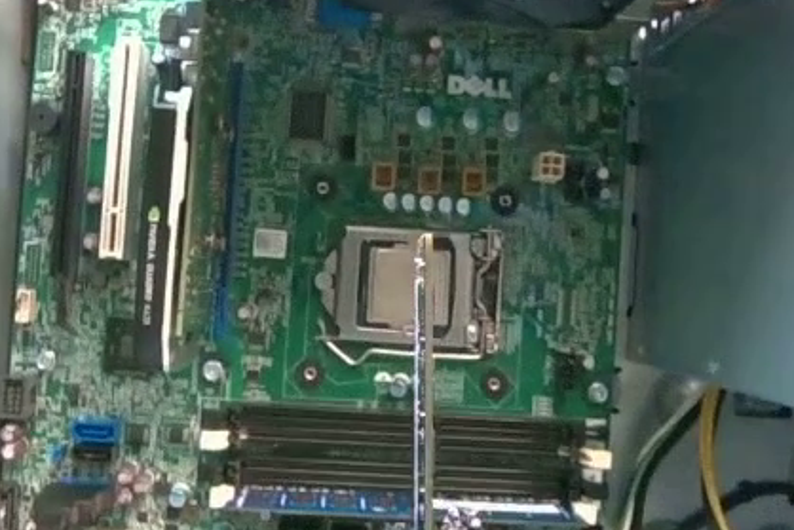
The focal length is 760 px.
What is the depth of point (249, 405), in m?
0.298
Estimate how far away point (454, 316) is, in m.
0.303
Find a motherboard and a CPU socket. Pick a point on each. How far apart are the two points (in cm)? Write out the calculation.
Motherboard: at (247, 152), depth ≈ 30.6 cm
CPU socket: at (365, 282), depth ≈ 30.2 cm
Difference in the image plane ≈ 7.1 cm
Depth difference = 30.6 − 30.2 = 0.4 cm
Total distance = √(difference in the image plane² + depth difference²) = √(7.1² + 0.4²) = 7.1 cm
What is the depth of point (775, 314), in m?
0.212
